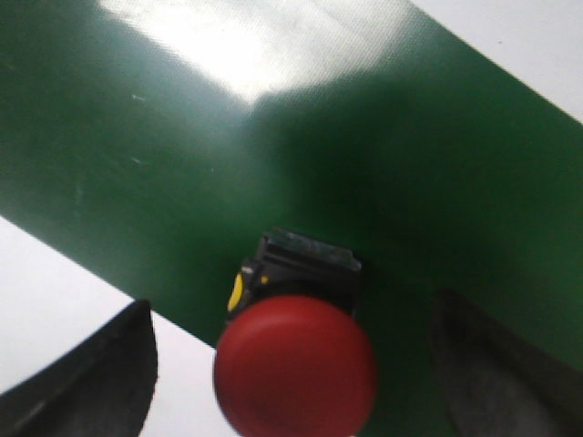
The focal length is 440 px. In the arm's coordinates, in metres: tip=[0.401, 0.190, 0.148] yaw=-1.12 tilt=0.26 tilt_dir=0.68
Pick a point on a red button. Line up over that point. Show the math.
Red button: pixel (296, 368)
Spot straight below the gripper: (297, 330)
Gap right in the picture ≈ 0.001 m
Gap up in the picture ≈ 0.000 m
Picture right, in the arm's axes = (cos(yaw), sin(yaw)) = (cos(-1.12), sin(-1.12)) = (0.436, -0.900)
Picture up, in the arm's axes = (-sin(yaw), cos(yaw)) = (0.900, 0.436)
Move = gap right × picture right + gap up × picture up = 0.001 × (0.436, -0.900) + 0.000 × (0.900, 0.436) = (0.000, -0.001) m
Target = tip + move = (0.401, 0.190) + (0.000, -0.001) = (0.401, 0.189) m
Length of the move = √(0.000² + (-0.001)²) = 0.001 m
Lined up already (within 0.02 m)? 0.001 < 0.02, so yes
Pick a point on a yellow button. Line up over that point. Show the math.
Yellow button: pixel (238, 290)
Spot straight below the gripper: (297, 330)
Gap right in the picture ≈ -0.017 m
Gap up in the picture ≈ 0.008 m
Picture right, in the arm's axes = (cos(yaw), sin(yaw)) = (cos(-1.12), sin(-1.12)) = (0.436, -0.900)
Picture up, in the arm's axes = (-sin(yaw), cos(yaw)) = (0.900, 0.436)
Move = gap right × picture right + gap up × picture up = -0.017 × (0.436, -0.900) + 0.008 × (0.900, 0.436) = (0.000, 0.019) m
Target = tip + move = (0.401, 0.190) + (0.000, 0.019) = (0.401, 0.209) m
Length of the move = √(0.000² + 0.019²) = 0.019 m
Lined up already (within 0.02 m)? 0.019 < 0.02, so yes
